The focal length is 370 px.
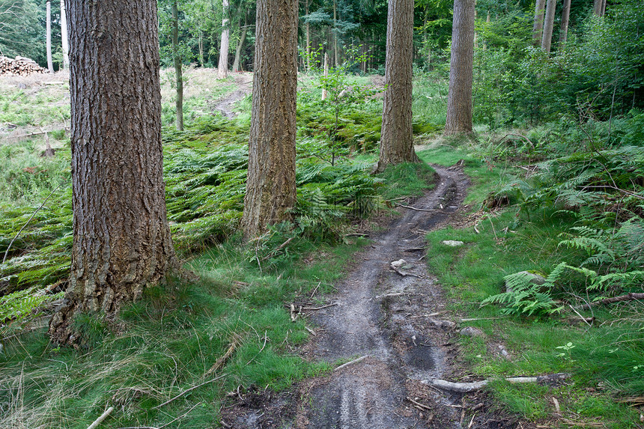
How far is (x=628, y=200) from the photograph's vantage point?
4.28 metres

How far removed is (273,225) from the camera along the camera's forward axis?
572 centimetres

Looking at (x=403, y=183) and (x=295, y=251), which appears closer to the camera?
(x=295, y=251)

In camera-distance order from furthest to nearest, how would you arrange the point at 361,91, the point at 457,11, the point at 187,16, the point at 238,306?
the point at 187,16, the point at 457,11, the point at 361,91, the point at 238,306

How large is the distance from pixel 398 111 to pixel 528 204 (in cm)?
488

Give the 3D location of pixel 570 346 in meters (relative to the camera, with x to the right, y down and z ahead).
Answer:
(1.92, 1.01, 2.87)

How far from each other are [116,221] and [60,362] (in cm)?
132

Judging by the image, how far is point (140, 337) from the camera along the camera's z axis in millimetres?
3441

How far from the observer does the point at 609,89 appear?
8656mm

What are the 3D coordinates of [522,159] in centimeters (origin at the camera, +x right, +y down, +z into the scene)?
(502, -139, 934)

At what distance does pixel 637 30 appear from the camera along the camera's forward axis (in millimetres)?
8148

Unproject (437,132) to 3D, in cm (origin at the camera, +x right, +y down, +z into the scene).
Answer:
(443, -312, 1426)

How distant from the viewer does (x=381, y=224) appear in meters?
7.09

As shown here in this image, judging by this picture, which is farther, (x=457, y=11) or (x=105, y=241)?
(x=457, y=11)

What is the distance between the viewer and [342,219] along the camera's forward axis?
22.3 feet

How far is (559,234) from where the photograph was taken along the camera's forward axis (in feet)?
14.5

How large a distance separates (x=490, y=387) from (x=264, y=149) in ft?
14.4

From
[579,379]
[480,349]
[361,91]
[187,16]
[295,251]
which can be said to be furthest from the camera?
[187,16]

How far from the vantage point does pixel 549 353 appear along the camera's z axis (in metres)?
2.93

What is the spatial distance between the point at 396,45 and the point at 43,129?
21649 mm

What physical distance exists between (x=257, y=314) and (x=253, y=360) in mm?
785

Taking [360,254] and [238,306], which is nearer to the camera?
[238,306]

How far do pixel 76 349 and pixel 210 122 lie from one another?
686 inches
